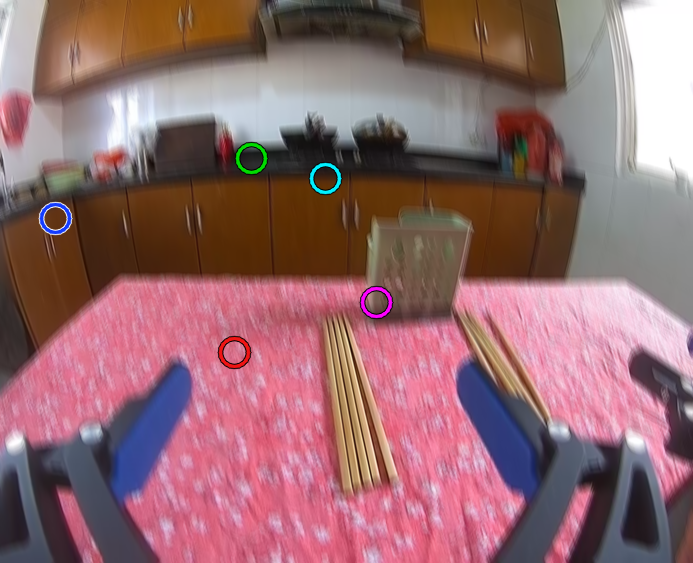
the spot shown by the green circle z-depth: 185.2 centimetres.
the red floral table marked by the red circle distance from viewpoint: 36.7 centimetres.
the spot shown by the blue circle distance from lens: 110.8 centimetres.
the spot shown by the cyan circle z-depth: 144.3 centimetres.
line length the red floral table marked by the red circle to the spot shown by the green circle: 177.8 centimetres.
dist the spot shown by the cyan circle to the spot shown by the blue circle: 143.9 centimetres.
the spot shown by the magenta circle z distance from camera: 43.5 centimetres.
